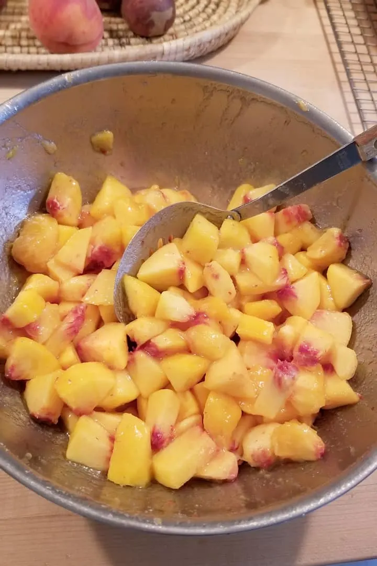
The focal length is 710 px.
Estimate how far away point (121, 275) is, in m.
0.54
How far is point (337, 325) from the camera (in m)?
0.53
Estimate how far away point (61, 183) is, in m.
0.57
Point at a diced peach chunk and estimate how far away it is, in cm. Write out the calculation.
Pixel: (131, 453)
Opposite edges: (129, 485), (133, 415)
Apparent span = √((133 − 129)² + (485 − 415)²) = 70 px
Physical span ≈ 4.5 cm
Distance from the camera = focal length × physical span / apparent span = 710 × 4.5 / 70 = 45.6 cm
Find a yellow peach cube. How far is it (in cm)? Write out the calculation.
Pixel: (183, 458)
Opposite edges: (157, 480), (208, 435)
Apparent span = √((208 − 157)² + (480 − 435)²) = 68 px
Physical span ≈ 4.4 cm
Distance from the camera = focal length × physical span / apparent span = 710 × 4.4 / 68 = 45.9 cm
